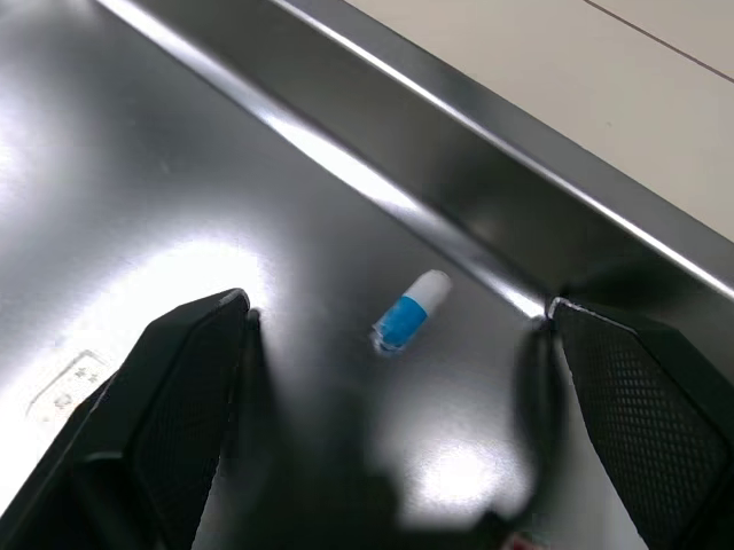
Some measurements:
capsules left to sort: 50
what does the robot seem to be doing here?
picking up a small capsule

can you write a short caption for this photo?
a small two-tone capsule lies on a shiny metal surface between two dark gripper fingers.

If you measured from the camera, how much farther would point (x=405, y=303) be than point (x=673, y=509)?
Around 4.6 centimeters.

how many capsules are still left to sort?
there are 50 capsules left to sort.

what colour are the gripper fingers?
black

